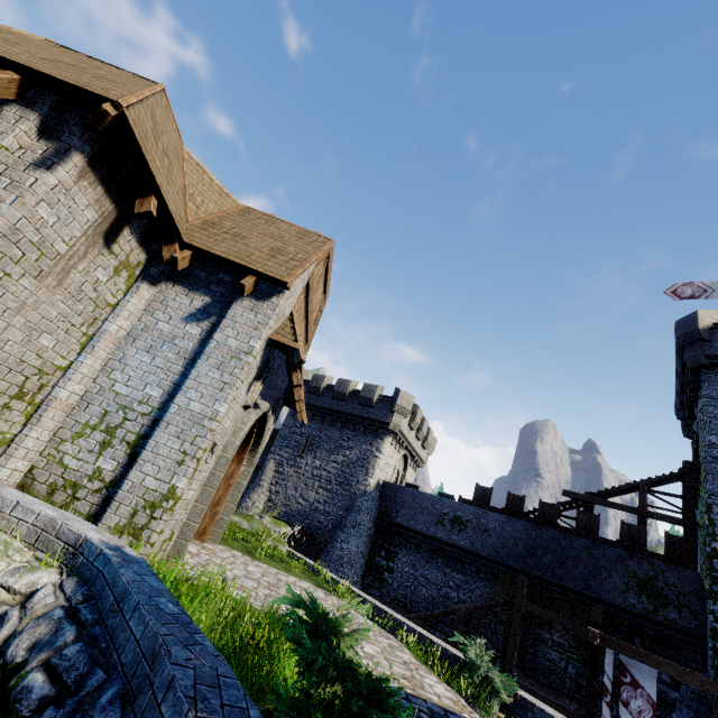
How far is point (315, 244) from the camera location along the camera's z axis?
10406 mm

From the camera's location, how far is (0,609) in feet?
12.4

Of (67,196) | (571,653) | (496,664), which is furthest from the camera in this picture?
(496,664)

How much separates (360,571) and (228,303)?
21936mm

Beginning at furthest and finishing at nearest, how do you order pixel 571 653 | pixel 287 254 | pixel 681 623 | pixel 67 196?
pixel 571 653 → pixel 681 623 → pixel 287 254 → pixel 67 196

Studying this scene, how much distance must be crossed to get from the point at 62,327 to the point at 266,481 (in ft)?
81.5

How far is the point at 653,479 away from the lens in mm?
20641

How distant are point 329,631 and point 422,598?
76.3ft

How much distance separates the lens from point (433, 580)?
22562 millimetres

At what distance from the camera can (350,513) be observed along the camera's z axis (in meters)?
25.2

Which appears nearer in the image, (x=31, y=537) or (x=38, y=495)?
(x=31, y=537)

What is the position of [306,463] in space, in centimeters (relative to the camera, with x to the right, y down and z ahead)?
(-415, 835, 2858)

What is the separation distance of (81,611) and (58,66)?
8291mm

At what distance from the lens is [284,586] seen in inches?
350

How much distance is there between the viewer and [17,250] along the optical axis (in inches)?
203

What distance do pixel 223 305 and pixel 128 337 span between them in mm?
2010

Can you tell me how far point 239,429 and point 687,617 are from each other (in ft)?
71.6

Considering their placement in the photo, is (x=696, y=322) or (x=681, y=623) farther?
(x=696, y=322)

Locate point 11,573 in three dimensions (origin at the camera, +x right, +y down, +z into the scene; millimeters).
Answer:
(-3952, 2445, 4086)

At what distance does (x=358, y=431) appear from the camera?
28.5 meters

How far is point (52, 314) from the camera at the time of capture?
611 cm

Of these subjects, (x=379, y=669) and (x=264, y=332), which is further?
(x=264, y=332)

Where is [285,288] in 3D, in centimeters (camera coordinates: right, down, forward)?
(-167, -159, 816)
